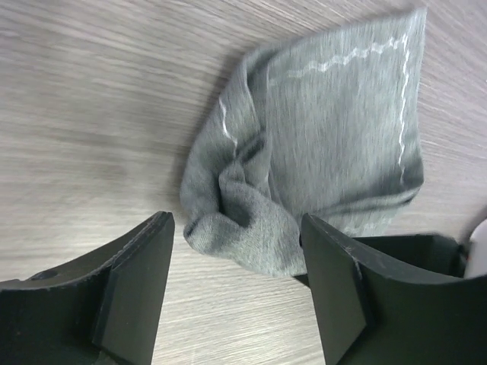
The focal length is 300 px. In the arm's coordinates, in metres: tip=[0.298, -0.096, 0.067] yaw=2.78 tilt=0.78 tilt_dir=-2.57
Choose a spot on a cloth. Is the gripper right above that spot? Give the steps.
Cloth: at (310, 129)
Where the gripper would land: (204, 198)
Gap right in the image ≈ 0.095 m
Gap up in the image ≈ 0.036 m
Image right, in the arm's axes = (cos(yaw), sin(yaw)) = (cos(2.78), sin(2.78)) = (-0.935, 0.354)
Image up, in the arm's axes = (-sin(yaw), cos(yaw)) = (-0.354, -0.935)
Move = gap right · image right + gap up · image up = 0.095 · (-0.935, 0.354) + 0.036 · (-0.354, -0.935) = (-0.102, 0.000) m
Goal = tip + move = (0.298, -0.096) + (-0.102, 0.000) = (0.196, -0.096) m
Length of the move = √((-0.102)² + 0.000²) = 0.102 m
Lined up (within 0.02 m)? 0.102 ≥ 0.02, so no
